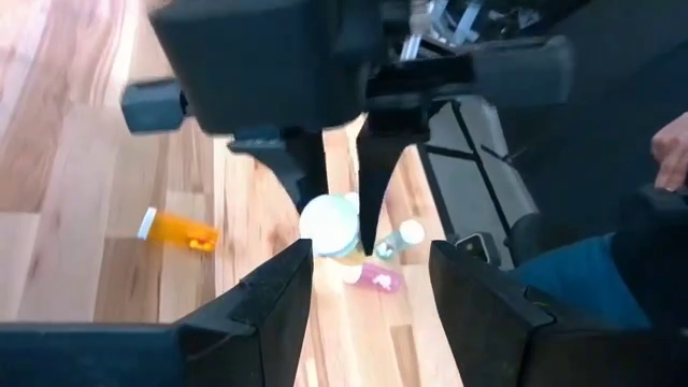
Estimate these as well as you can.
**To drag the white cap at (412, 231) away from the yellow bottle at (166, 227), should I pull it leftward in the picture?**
no

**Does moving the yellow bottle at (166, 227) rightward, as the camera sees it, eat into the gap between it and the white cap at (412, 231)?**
yes

